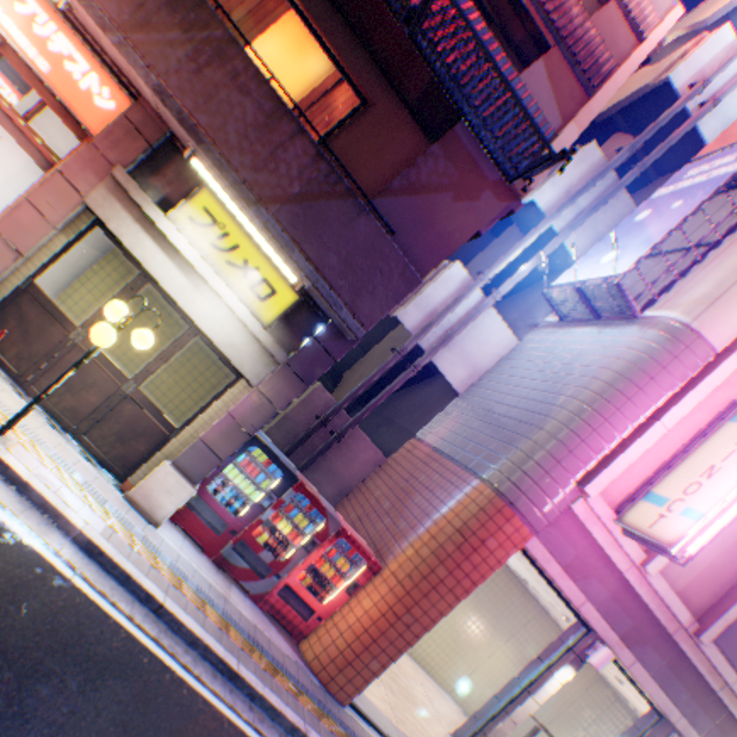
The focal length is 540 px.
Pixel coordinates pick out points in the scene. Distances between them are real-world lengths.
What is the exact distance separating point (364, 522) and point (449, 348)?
5.06 m

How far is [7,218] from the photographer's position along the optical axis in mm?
7539

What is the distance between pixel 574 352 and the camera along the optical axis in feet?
38.4

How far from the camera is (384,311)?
777cm

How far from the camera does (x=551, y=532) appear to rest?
9544 millimetres

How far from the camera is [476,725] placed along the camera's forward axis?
979 cm

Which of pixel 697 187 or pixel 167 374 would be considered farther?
pixel 697 187

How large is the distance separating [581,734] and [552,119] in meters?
20.2

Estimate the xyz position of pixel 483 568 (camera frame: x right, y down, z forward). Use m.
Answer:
(1.99, 3.52, 9.25)

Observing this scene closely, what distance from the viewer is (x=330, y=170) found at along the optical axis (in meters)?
7.51

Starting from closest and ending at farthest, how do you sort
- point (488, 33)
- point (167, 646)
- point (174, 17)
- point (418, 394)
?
point (167, 646) < point (174, 17) < point (488, 33) < point (418, 394)

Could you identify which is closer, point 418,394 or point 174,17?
point 174,17

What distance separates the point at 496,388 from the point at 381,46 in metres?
7.42

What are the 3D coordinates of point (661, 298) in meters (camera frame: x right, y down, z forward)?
(5.72, -1.30, 11.10)

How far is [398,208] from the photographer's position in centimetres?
785

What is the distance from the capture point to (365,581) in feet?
31.1

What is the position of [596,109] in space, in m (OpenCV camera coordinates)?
(3.99, -4.48, 10.30)

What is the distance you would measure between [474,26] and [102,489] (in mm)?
8764

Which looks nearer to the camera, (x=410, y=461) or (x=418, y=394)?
(x=410, y=461)

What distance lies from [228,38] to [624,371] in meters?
8.09

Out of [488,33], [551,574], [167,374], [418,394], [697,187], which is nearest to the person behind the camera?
[488,33]

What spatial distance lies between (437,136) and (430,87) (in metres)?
0.85

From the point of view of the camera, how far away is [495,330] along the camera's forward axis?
1442 centimetres
